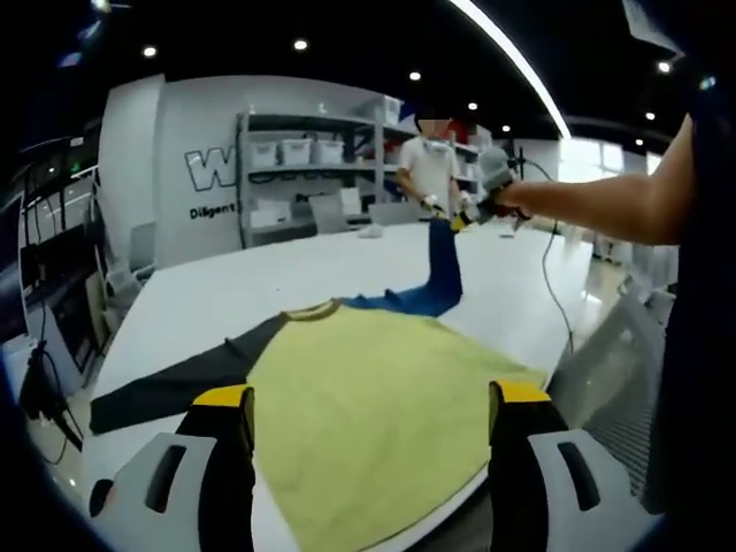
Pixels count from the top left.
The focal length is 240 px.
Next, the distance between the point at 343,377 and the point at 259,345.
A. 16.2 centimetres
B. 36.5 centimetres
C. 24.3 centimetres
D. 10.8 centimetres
A
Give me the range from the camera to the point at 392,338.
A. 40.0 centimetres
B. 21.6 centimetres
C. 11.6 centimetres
A
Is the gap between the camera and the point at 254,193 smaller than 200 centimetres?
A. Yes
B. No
B
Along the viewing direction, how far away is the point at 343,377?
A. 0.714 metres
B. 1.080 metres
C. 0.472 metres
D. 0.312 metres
D
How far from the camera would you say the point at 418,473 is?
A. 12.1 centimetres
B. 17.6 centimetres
B
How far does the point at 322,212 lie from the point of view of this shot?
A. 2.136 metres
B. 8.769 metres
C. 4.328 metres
A
